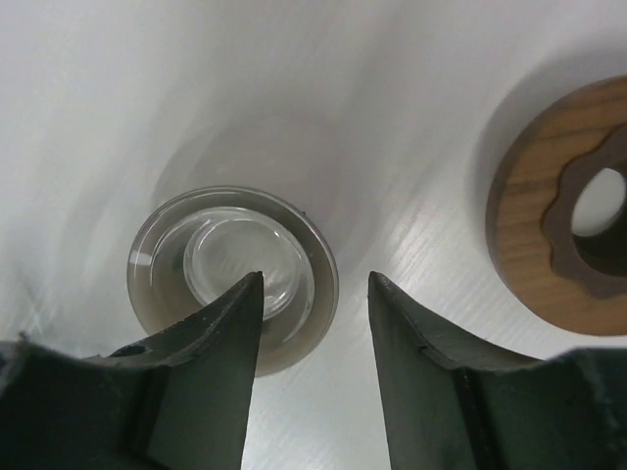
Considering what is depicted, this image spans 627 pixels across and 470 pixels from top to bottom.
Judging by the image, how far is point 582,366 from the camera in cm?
3.4

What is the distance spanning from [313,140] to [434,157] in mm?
50

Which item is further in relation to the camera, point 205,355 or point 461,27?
point 461,27

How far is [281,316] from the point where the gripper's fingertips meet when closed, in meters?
0.030

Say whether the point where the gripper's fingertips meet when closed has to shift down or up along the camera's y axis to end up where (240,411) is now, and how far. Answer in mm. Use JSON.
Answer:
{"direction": "down", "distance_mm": 33}

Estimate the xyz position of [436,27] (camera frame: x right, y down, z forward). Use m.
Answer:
(0.044, -0.079, 0.142)

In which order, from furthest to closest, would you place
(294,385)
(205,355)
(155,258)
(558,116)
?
(294,385) → (155,258) → (558,116) → (205,355)

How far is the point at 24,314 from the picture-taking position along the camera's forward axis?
18.3 centimetres

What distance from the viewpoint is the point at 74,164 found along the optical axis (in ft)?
0.526

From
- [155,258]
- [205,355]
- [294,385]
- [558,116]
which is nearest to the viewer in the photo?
[205,355]

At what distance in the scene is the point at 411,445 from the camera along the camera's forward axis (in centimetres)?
8.2

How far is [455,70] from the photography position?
5.77 inches

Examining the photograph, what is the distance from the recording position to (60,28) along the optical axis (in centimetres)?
14.5

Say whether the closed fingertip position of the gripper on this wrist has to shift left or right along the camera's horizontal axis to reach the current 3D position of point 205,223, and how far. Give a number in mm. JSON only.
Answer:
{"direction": "left", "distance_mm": 45}

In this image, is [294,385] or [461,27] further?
[294,385]

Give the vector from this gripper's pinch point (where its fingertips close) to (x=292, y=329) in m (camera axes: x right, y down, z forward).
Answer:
(-0.009, 0.021, 0.009)

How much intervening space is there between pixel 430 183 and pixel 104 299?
15.7cm

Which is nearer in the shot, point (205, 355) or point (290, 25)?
point (205, 355)

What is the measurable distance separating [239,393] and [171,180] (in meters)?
0.096

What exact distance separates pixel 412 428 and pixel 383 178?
103 mm

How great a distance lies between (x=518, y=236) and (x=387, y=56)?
0.276 feet

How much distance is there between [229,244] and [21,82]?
10.4 centimetres

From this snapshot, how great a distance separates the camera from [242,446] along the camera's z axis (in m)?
0.111

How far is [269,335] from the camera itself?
0.539ft

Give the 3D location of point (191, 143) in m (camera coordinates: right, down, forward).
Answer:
(-0.052, -0.039, 0.157)

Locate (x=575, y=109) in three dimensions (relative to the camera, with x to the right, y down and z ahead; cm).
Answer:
(8.8, -4.4, 12.9)

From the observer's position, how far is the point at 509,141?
0.505ft
